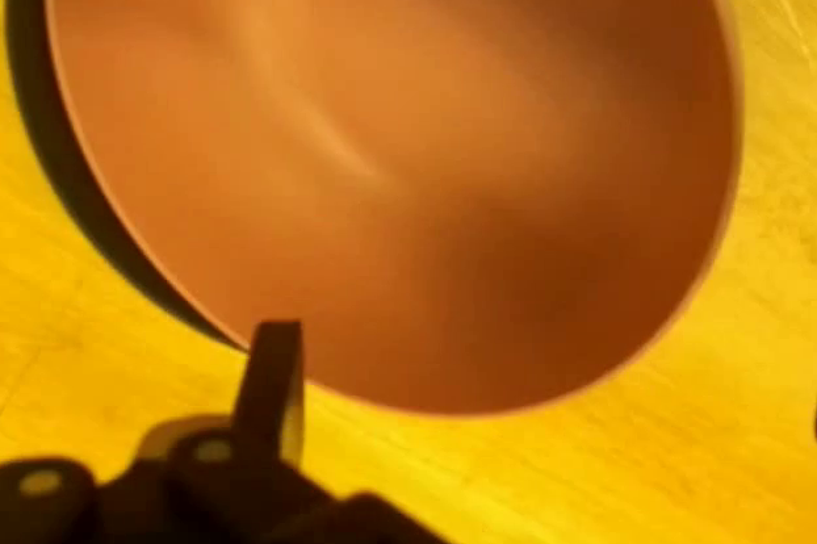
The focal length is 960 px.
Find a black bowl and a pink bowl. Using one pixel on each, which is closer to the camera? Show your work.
Black bowl: pixel (41, 90), depth ~ 25.9 cm
Pink bowl: pixel (390, 79), depth ~ 29.7 cm
Comparison: 25.9 < 29.7
Answer: black bowl
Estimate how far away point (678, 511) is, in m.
0.376
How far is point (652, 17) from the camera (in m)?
0.261
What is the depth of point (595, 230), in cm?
28.7
